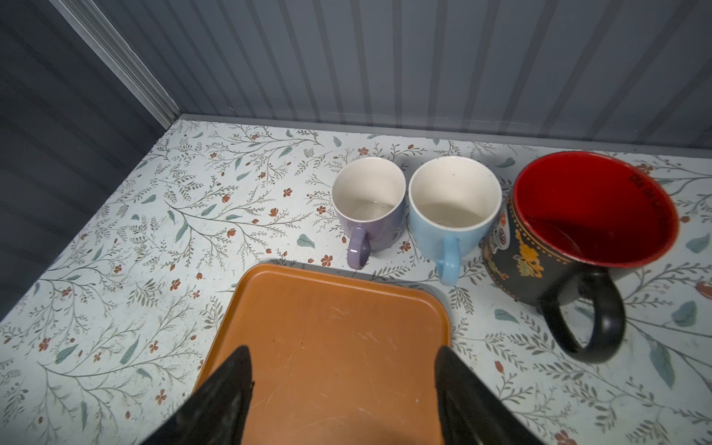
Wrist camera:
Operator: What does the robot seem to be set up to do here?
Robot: Probably moving mugs onto a tray
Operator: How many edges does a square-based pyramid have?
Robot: Eight edges
Operator: Which sits closer to the camera, the spot at pixel (430,302) or the purple mug @ (368,208), in this frame? Answer in a sentence.
Robot: The spot at pixel (430,302) is nearer.
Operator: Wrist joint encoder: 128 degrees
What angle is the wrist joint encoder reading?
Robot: The wrist joint encoder reads 128 degrees.
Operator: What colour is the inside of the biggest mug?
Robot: Red
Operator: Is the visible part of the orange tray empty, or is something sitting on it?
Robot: The visible part of the orange tray is empty.
Operator: From where the camera stands, is the spot at pixel (141,89) or the spot at pixel (292,297) closer? Answer in a sentence.
Robot: The closer one is the spot at pixel (292,297).
